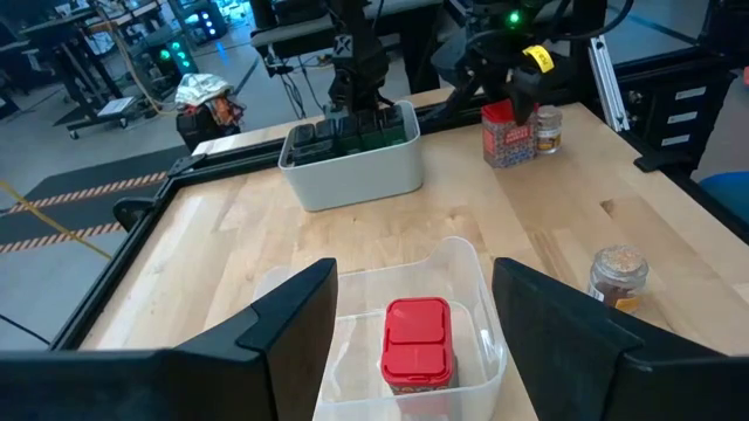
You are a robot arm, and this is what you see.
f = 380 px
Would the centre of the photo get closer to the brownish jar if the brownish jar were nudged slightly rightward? no
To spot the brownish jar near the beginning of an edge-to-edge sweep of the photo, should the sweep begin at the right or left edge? right
